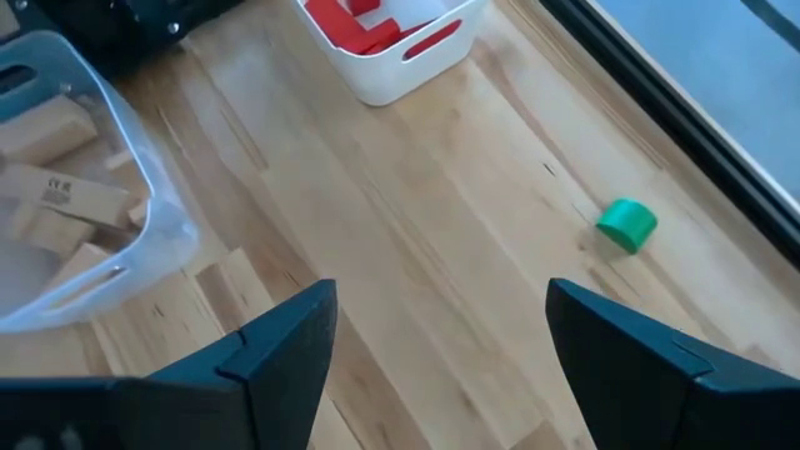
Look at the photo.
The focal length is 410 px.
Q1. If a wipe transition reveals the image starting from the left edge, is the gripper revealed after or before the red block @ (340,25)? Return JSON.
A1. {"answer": "after"}

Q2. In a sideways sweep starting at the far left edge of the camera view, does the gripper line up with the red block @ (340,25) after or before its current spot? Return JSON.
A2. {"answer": "before"}

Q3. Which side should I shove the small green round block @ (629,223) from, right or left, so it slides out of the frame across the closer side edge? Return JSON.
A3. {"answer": "left"}

